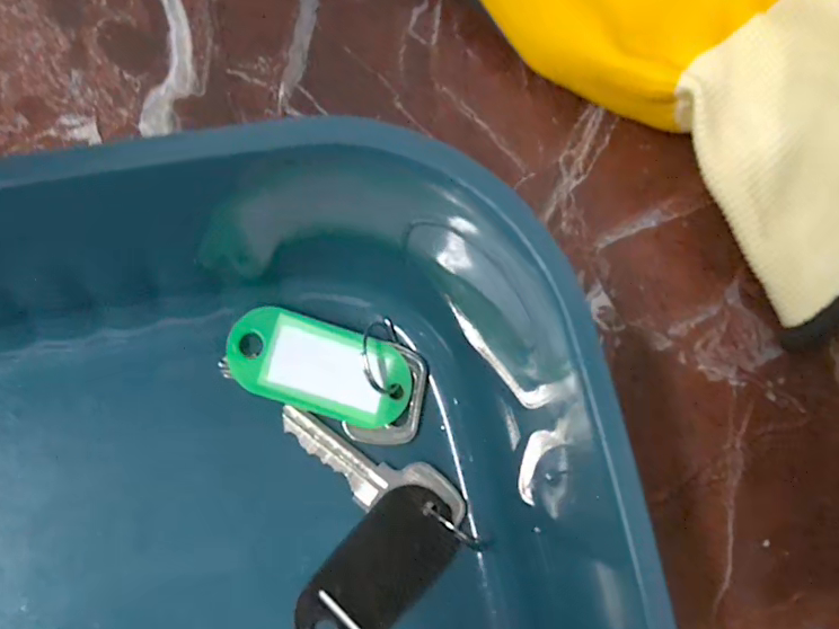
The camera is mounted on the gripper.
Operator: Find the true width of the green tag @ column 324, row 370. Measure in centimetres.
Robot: I'd say 2.1 cm.
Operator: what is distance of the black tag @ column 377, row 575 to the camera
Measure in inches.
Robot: 7.6 in, roughly.
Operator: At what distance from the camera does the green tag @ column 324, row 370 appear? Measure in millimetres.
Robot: Somewhere near 196 mm.
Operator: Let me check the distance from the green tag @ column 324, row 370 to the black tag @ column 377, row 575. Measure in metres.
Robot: That's roughly 0.050 m.
